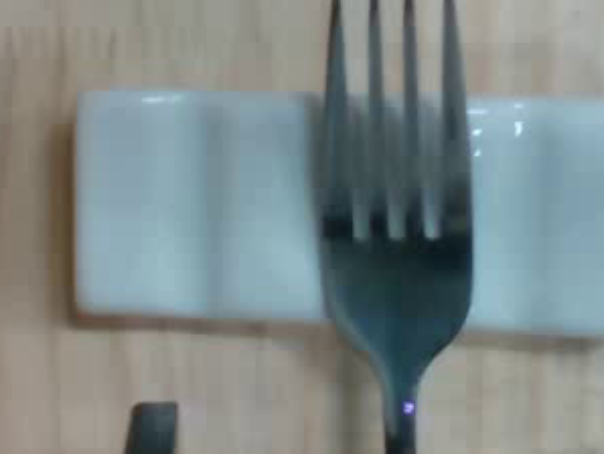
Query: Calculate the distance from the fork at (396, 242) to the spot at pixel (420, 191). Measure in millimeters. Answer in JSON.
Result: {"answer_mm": 10}
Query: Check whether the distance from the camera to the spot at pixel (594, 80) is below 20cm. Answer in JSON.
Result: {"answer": false}
